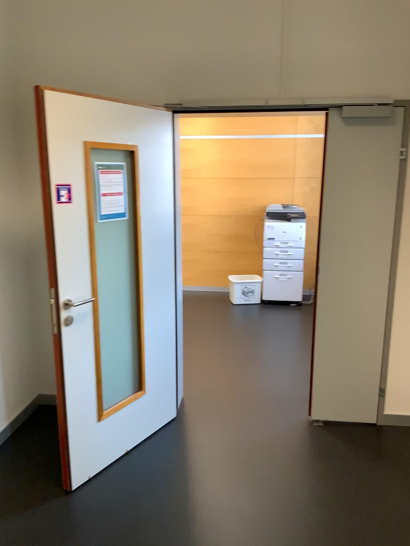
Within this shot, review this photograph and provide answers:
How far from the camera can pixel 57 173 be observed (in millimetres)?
2057

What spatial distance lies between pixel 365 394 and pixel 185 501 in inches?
54.5

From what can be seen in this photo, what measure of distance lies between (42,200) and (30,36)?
53.6 inches

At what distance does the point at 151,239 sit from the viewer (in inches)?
107

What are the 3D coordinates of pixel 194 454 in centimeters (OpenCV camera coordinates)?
(-6, 111, 269)

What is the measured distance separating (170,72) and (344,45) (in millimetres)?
1012

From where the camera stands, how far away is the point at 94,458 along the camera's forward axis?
2.51 m

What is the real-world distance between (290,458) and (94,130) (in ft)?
6.91

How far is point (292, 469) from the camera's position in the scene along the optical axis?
8.37 ft

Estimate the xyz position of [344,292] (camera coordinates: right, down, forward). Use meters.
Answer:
(0.88, 0.16, 2.88)

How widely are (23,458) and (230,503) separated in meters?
1.24

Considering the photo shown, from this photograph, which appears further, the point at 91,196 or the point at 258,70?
the point at 258,70

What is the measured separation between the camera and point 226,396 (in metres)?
3.40

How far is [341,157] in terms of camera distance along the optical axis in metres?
2.71

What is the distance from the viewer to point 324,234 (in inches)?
111

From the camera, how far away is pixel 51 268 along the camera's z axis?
84.2 inches

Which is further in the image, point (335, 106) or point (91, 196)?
point (335, 106)

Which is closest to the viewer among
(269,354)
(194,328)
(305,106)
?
(305,106)

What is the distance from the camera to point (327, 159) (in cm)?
274

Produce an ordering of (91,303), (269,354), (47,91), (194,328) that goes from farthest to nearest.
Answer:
1. (194,328)
2. (269,354)
3. (91,303)
4. (47,91)

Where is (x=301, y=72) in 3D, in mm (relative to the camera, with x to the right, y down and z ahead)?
(566, -1136, 2660)

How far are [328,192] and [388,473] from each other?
163 cm

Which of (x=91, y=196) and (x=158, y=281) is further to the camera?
(x=158, y=281)
